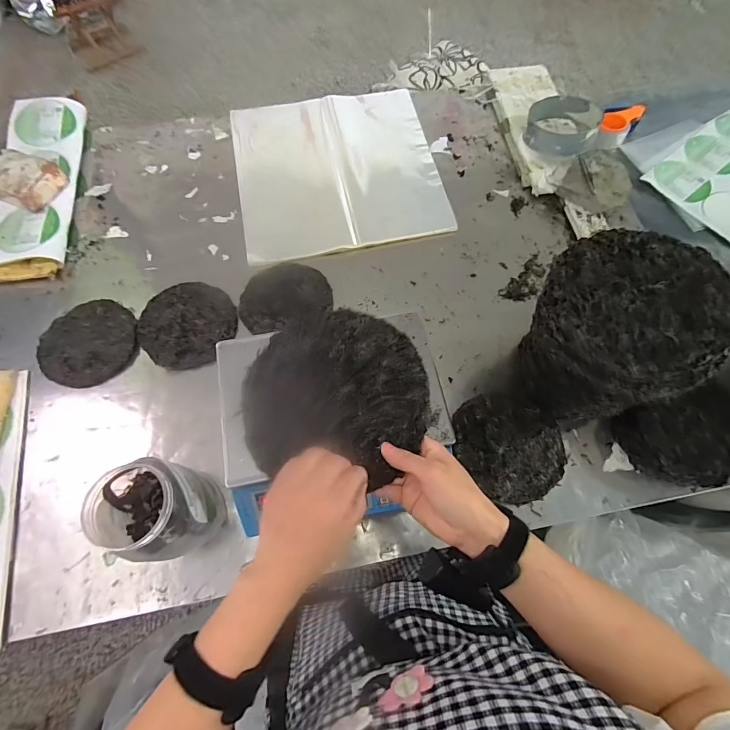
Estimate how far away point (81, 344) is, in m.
0.79
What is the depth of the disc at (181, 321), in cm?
82.1
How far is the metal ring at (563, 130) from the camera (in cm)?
100.5
